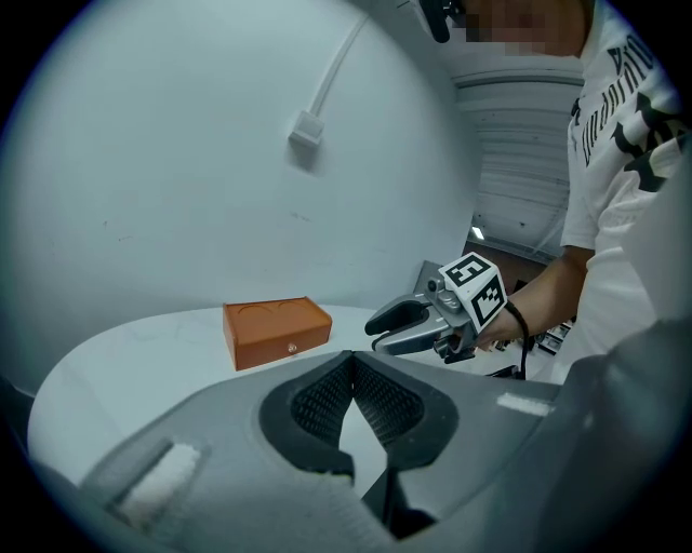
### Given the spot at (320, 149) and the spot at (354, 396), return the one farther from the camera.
The spot at (320, 149)

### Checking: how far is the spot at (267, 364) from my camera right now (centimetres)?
Roughly 31.7 centimeters

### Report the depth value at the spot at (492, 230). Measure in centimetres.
Roughly 393.1 centimeters

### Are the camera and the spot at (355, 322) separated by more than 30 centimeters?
Yes

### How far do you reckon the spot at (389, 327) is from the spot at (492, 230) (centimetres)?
Roughly 585.3 centimeters

